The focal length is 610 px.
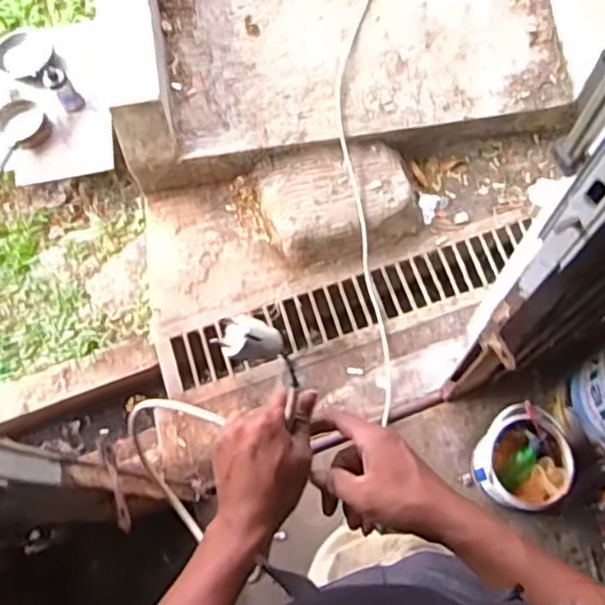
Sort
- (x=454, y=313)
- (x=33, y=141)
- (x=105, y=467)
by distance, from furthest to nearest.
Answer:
(x=33, y=141) → (x=454, y=313) → (x=105, y=467)

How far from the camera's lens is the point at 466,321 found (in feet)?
5.141

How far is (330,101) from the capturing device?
1616mm

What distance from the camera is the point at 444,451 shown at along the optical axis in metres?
1.419

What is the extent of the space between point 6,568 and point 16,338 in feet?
2.310

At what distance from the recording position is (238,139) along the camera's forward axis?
1599 millimetres

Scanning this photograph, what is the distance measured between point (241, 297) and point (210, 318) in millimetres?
94

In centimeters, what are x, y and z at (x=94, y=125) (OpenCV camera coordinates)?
(-64.7, -55.6, 191.5)

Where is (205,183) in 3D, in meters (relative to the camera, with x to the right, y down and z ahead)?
(-0.273, -0.341, 1.741)

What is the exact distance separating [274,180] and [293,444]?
46.40 inches

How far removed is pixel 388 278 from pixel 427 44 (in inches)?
26.71

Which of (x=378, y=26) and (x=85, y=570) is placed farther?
(x=378, y=26)

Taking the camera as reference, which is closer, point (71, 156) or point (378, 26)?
point (378, 26)

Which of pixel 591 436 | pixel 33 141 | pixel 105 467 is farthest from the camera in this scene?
pixel 33 141

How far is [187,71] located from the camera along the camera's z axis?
5.279 feet

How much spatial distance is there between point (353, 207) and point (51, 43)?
43.39 inches

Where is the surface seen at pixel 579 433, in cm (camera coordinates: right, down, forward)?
(61.7, 29.1, 134.0)

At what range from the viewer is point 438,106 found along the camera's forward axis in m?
1.622

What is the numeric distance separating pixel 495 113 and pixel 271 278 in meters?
0.777

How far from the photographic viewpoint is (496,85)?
1626 mm

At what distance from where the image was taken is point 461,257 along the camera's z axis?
1643 mm

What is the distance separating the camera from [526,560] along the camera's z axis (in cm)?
48.6

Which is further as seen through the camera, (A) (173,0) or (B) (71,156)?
(B) (71,156)
